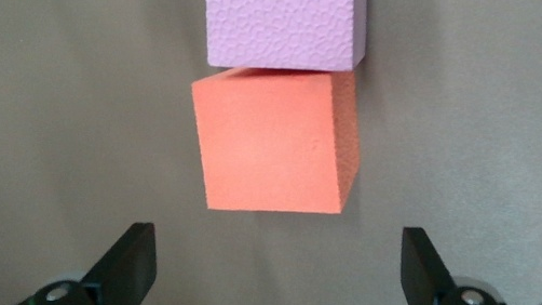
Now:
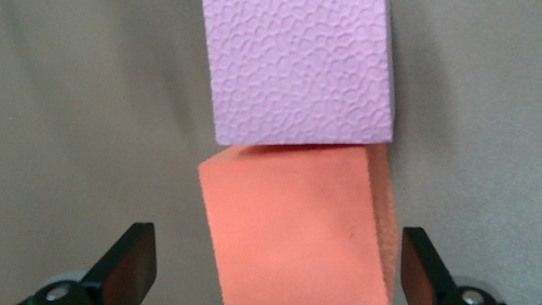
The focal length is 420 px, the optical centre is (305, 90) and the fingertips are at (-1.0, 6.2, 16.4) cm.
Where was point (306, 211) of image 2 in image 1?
[279, 125]
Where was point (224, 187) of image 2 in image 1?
[212, 102]
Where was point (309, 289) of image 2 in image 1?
[276, 190]
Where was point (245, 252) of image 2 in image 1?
[226, 157]
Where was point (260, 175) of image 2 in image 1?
[243, 94]
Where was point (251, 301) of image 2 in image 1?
[229, 198]
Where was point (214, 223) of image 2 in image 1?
[202, 132]
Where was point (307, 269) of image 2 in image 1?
[276, 173]
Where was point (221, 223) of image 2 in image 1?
[208, 132]
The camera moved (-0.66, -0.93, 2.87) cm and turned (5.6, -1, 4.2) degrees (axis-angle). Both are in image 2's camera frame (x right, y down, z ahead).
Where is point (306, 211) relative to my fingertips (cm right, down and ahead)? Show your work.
Match in image 1: (279, 125)
Lens distortion: small
With the camera's turn undone = (279, 125) rotated by (-5.6, 1, -4.2) degrees = (290, 168)
Disparity in y = 168 - 211 = -43 px
Pixels from centre = 168 - 90 = 78 px
Depth = (focal length * move down - pixels from centre * move ahead) / disparity = (420 * (-0.93) - 78 * 2.87) / (-43) = (-390.6 - 223.86) / (-43) = -614.46 / (-43) = 14.3 cm
Right of the camera = (x - centre x) * depth / focal length = (306 - 305) * 14.3 / 420 = 0.0 cm
Down from the camera = (y - centre y) * depth / focal length = (211 - 90) * 14.3 / 420 = 4.1 cm
From the fingertips = (right, down, depth) - fingertips = (0.0, 4.1, 14.3) - (-1.0, 6.2, 16.4) = (1.0, -2.1, -2.1) cm
Between the fingers? no
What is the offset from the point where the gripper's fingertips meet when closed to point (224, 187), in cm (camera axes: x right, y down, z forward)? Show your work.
Match in image 1: (212, 102)
Lens distortion: small
With the camera's turn undone = (212, 102) rotated by (-5.6, 1, -4.2) degrees = (222, 150)
Disparity in y = 150 - 187 = -37 px
Pixels from centre = 150 - 90 = 60 px
Depth = (focal length * move down - pixels from centre * move ahead) / disparity = (420 * (-0.93) - 60 * 2.87) / (-37) = (-390.6 - 172.2) / (-37) = -562.8 / (-37) = 15.2 cm
Right of the camera = (x - centre x) * depth / focal length = (224 - 305) * 15.2 / 420 = -2.9 cm
Down from the camera = (y - centre y) * depth / focal length = (187 - 90) * 15.2 / 420 = 3.5 cm
From the fingertips = (right, down, depth) - fingertips = (-2.9, 3.5, 15.2) - (-1.0, 6.2, 16.4) = (-1.9, -2.7, -1.2) cm
Between the fingers? no
